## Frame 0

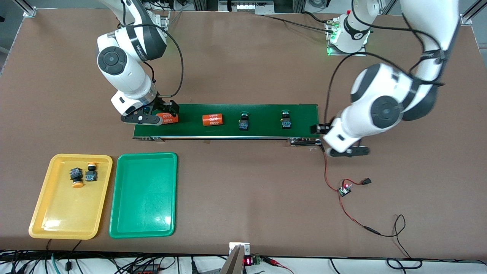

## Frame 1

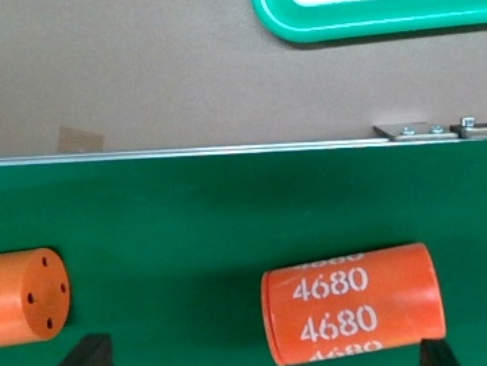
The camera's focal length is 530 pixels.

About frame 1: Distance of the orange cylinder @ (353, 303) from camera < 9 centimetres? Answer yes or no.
no
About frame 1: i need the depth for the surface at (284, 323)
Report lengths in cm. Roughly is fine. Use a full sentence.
Looking through the camera, the surface at (284, 323) is about 24 centimetres away.
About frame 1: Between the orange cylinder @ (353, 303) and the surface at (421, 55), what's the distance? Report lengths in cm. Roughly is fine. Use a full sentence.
The surface at (421, 55) lies at a distance from the orange cylinder @ (353, 303) of about 16 centimetres.
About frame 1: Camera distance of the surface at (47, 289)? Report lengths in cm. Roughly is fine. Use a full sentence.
The surface at (47, 289) appears at a camera distance of 27 centimetres.
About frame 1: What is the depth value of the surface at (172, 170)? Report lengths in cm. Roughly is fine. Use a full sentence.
The depth of the surface at (172, 170) is 27 centimetres.
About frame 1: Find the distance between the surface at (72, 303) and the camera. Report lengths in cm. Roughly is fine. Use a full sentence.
Relative to the camera, the surface at (72, 303) sits at a depth of 29 centimetres.
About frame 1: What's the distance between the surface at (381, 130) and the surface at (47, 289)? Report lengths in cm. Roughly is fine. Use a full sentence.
distance from the surface at (381, 130) to the surface at (47, 289) is roughly 20 centimetres
